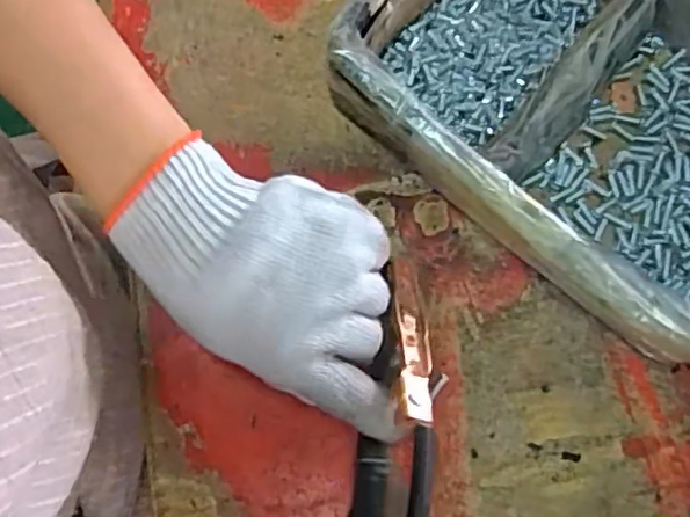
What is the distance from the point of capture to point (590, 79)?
0.382 meters

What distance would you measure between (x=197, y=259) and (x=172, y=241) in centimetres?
1.3

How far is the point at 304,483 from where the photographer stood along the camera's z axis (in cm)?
36.3

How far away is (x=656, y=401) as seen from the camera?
14.78 inches

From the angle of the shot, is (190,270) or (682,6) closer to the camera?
(190,270)

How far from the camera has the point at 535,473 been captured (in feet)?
1.204

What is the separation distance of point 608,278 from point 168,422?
0.236 metres

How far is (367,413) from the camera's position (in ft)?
1.055

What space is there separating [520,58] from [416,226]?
0.116 m

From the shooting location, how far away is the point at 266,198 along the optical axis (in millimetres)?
304

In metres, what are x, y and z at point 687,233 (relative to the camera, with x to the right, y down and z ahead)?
(0.189, -0.014, 0.386)

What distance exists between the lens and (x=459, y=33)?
1.317 feet

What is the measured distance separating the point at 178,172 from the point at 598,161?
0.241 metres

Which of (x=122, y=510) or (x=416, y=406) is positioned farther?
(x=122, y=510)

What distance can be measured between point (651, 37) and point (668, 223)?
11.5 cm

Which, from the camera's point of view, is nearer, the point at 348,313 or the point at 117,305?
the point at 348,313

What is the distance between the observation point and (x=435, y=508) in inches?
14.29

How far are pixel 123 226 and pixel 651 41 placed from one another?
32.3 cm

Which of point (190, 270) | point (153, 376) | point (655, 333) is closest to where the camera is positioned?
point (190, 270)

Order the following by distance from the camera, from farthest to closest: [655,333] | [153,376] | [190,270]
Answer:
[153,376], [655,333], [190,270]

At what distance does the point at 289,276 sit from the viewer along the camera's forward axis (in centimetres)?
30.0

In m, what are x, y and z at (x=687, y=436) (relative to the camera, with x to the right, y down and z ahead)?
(0.178, 0.092, 0.370)

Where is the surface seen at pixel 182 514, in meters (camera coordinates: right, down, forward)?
(-0.083, 0.129, 0.362)
